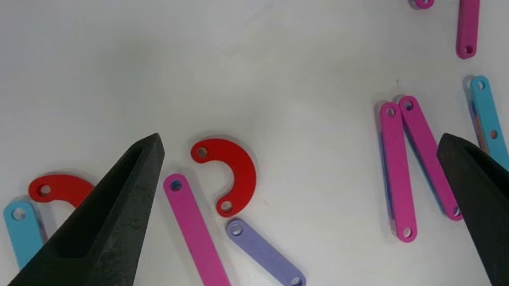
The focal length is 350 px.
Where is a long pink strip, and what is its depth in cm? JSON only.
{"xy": [390, 115], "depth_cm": 33.1}
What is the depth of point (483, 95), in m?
0.345
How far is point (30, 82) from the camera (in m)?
0.279
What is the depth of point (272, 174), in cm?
31.3
